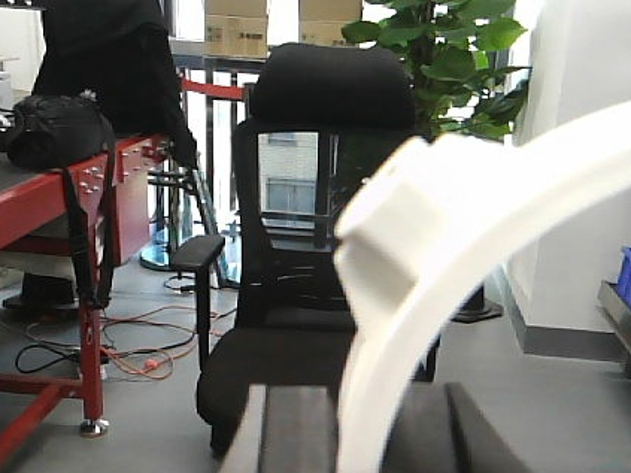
Along the camera's viewing axis, the PVC pipe seen at (413, 227) is 9cm out.
The camera sees point (573, 387) at a depth of 257cm.
The depth gap between point (249, 264) and the farther point (557, 385) is 73cm.
The camera sees point (373, 420) at a depth of 8cm.
From the camera, point (509, 373) is more distant than point (184, 430) by 40cm.
The camera is separated from point (267, 236) by 181cm.
